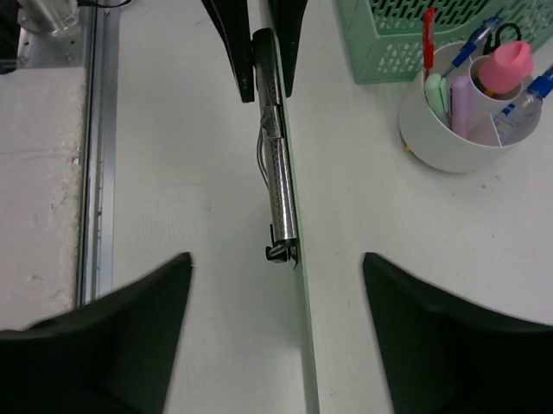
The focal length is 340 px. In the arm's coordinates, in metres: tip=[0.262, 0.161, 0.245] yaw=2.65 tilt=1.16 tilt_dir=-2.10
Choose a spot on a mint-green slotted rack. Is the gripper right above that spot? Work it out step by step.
Mint-green slotted rack: pixel (394, 59)
Going straight down, the gripper lands at: (276, 262)
Offset right in the image ≈ 0.179 m
Offset up in the image ≈ 0.312 m
Image right, in the arm's axes = (cos(yaw), sin(yaw)) = (cos(2.65), sin(2.65)) = (-0.882, 0.472)
Image up, in the arm's axes = (-sin(yaw), cos(yaw)) = (-0.472, -0.882)
Move = offset right × image right + offset up × image up = 0.179 × (-0.882, 0.472) + 0.312 × (-0.472, -0.882) = (-0.305, -0.191) m
New position = tip + move = (0.262, 0.161) + (-0.305, -0.191) = (-0.043, -0.030) m
Distance to move = √((-0.305)² + (-0.191)²) = 0.360 m
Lined up (within 0.02 m)? 0.360 ≥ 0.02, so no
